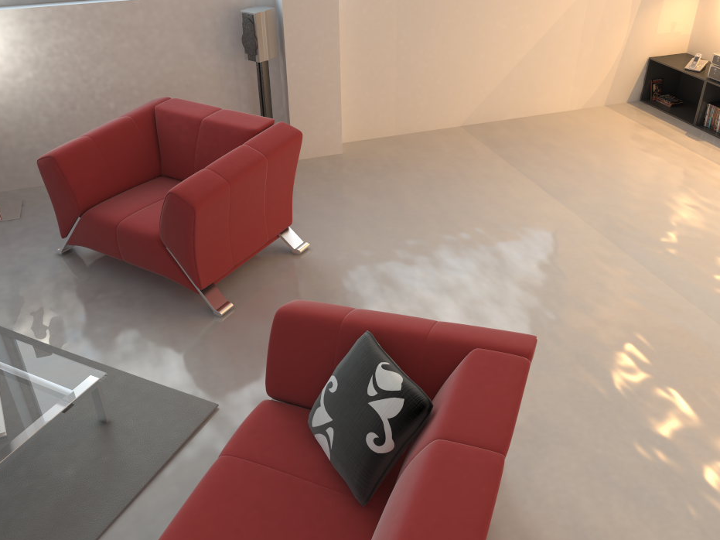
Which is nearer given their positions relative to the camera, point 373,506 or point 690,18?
point 373,506

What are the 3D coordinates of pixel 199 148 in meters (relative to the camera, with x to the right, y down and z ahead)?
(-0.92, -0.70, 3.95)

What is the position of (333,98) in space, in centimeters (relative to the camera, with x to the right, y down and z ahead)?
(-20, -127, 508)

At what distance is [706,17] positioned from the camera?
5907mm

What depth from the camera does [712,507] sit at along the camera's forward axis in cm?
254

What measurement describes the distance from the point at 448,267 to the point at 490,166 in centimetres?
146

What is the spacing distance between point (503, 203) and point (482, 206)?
0.15 meters

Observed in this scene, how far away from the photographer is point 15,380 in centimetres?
273

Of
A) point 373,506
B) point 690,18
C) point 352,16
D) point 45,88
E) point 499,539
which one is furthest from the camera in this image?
point 690,18

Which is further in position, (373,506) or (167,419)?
(167,419)

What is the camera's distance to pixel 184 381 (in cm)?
315

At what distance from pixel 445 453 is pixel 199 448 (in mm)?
1349

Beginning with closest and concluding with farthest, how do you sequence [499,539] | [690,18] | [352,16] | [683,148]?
1. [499,539]
2. [352,16]
3. [683,148]
4. [690,18]

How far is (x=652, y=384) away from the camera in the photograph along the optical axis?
310 cm

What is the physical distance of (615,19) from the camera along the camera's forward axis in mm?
5768

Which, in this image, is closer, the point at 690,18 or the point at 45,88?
the point at 45,88

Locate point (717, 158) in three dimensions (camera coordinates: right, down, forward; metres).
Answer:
(2.71, -0.85, 5.19)

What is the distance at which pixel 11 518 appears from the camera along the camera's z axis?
2.52 m

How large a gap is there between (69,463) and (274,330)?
1.06 meters

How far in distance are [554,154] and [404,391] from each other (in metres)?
3.72

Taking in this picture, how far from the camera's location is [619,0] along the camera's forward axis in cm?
568

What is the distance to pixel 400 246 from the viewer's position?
4142mm

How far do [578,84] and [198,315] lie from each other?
13.4 feet
